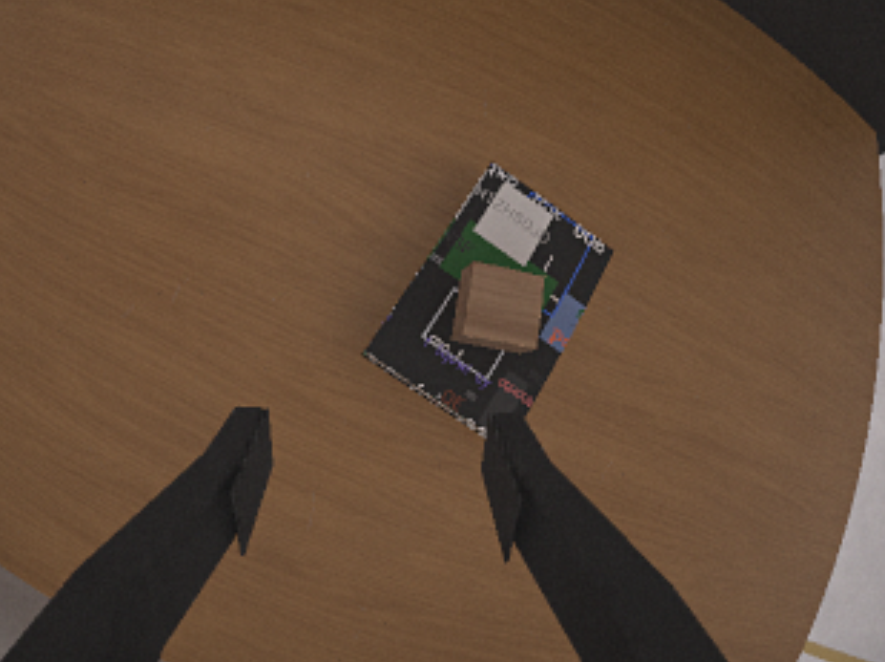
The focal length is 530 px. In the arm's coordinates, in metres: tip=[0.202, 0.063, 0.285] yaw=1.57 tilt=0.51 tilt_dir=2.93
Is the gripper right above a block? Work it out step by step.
Block: at (499, 308)
Spot straight below the gripper: (339, 417)
Offset right in the picture ≈ 0.102 m
Offset up in the picture ≈ 0.076 m
Picture right, in the arm's axes = (cos(yaw), sin(yaw)) = (cos(1.57), sin(1.57)) = (0.001, 1.000)
Picture up, in the arm's axes = (-sin(yaw), cos(yaw)) = (-1.000, 0.001)
Move = offset right * picture right + offset up * picture up = 0.102 * (0.001, 1.000) + 0.076 * (-1.000, 0.001) = (-0.076, 0.102) m
Goal = tip + move = (0.202, 0.063) + (-0.076, 0.102) = (0.126, 0.165) m
Length of the move = sqrt((-0.076)^2 + 0.102^2) = 0.127 m
Lined up (within 0.02 m)? 0.127 >= 0.02, so no
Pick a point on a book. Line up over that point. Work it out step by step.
Book: at (433, 299)
Spot straight below the gripper: (339, 417)
Offset right in the picture ≈ 0.063 m
Offset up in the picture ≈ 0.086 m
Picture right, in the arm's axes = (cos(yaw), sin(yaw)) = (cos(1.57), sin(1.57)) = (0.001, 1.000)
Picture up, in the arm's axes = (-sin(yaw), cos(yaw)) = (-1.000, 0.001)
Move = offset right * picture right + offset up * picture up = 0.063 * (0.001, 1.000) + 0.086 * (-1.000, 0.001) = (-0.086, 0.063) m
Goal = tip + move = (0.202, 0.063) + (-0.086, 0.063) = (0.116, 0.126) m
Length of the move = sqrt((-0.086)^2 + 0.063^2) = 0.107 m
Lined up already (within 0.02 m)? 0.107 >= 0.02, so no
